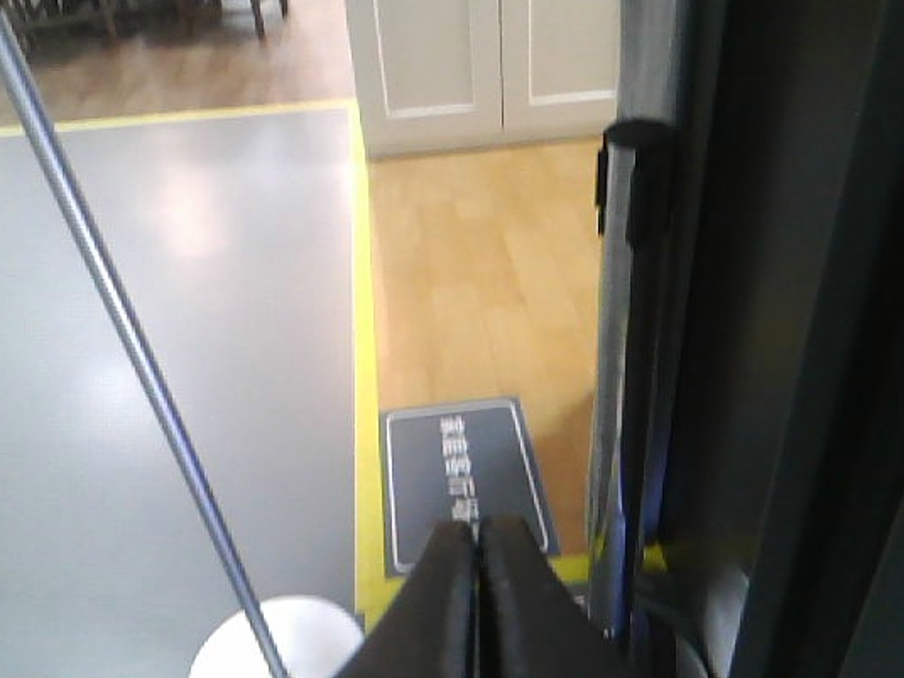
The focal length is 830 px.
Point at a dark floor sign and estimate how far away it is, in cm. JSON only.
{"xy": [457, 459], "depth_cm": 167.9}
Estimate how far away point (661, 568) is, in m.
1.405
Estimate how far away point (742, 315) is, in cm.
96.1
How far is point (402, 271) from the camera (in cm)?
228.1
